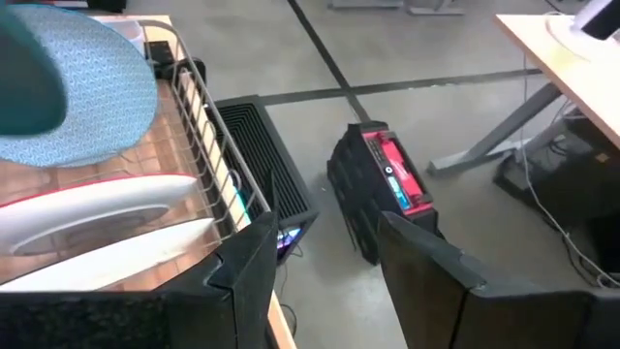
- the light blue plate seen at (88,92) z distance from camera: 0.40 m
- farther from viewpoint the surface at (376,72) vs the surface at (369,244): the surface at (376,72)
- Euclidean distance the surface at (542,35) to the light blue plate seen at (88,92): 1.62 m
